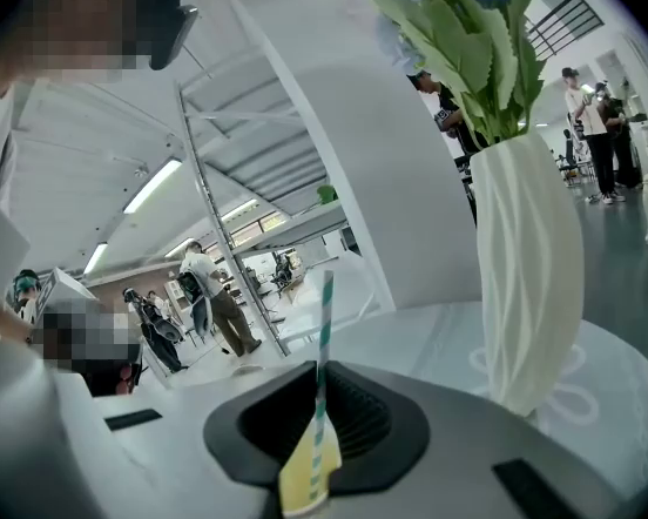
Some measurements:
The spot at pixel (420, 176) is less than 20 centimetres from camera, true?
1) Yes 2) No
2) No
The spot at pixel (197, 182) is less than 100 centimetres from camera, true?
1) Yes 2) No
1) Yes
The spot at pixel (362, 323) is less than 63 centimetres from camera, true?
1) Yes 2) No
1) Yes
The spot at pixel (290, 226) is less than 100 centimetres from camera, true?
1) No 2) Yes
2) Yes
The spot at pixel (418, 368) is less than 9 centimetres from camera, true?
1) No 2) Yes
1) No
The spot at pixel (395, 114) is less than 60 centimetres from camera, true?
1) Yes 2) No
1) Yes
